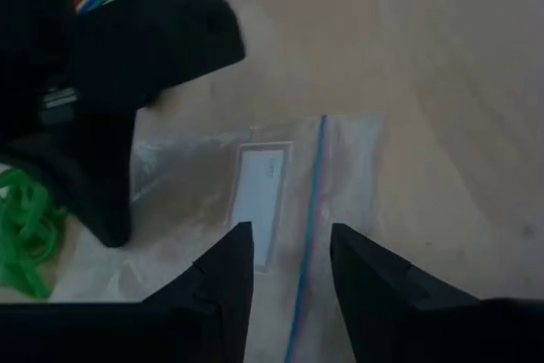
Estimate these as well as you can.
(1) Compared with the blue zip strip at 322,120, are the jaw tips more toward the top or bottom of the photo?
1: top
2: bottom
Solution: 2
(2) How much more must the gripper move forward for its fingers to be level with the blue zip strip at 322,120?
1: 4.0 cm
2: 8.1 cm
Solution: 1
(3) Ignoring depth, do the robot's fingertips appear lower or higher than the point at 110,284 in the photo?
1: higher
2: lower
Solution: 1
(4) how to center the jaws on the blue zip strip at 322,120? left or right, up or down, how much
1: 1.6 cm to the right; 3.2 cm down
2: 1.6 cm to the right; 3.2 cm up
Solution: 2
